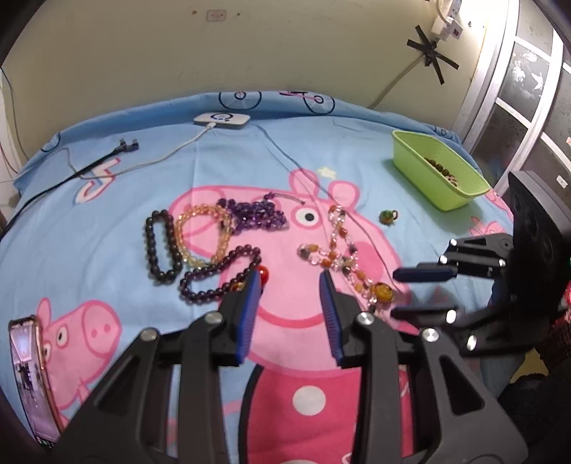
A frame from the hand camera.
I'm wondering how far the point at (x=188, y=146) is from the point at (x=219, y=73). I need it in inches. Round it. 7
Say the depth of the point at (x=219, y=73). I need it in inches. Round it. 13
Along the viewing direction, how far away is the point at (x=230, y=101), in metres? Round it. 0.35
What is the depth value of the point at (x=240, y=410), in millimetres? 106
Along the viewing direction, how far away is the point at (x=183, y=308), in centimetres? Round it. 15
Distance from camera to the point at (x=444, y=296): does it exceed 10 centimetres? Yes.
